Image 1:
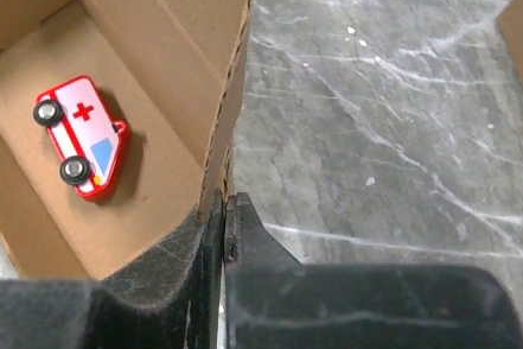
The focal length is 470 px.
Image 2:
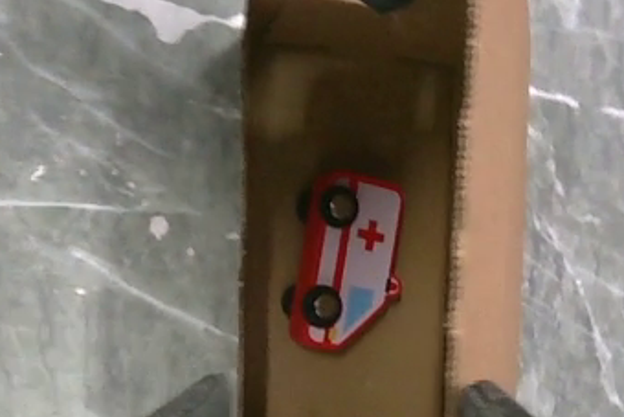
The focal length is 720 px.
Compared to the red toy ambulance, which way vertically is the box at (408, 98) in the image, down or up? Up
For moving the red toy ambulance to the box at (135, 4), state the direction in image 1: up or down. Up
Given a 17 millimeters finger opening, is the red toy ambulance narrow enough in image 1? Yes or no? No
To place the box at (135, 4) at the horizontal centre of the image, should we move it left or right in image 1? Right
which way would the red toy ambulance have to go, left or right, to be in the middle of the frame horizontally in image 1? Right
